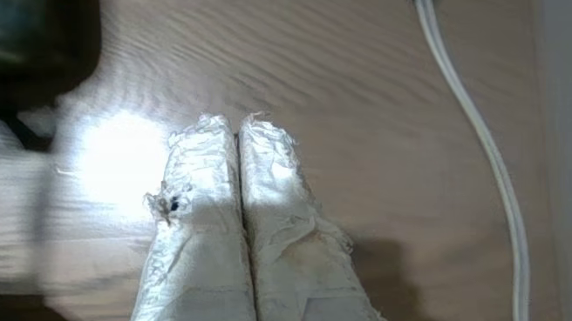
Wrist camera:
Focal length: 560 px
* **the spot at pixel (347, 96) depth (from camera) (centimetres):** 66.1
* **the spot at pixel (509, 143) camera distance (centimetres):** 67.8
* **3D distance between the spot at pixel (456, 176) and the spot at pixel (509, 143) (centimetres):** 6.9
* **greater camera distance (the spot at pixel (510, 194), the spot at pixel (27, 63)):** spot at pixel (510, 194)
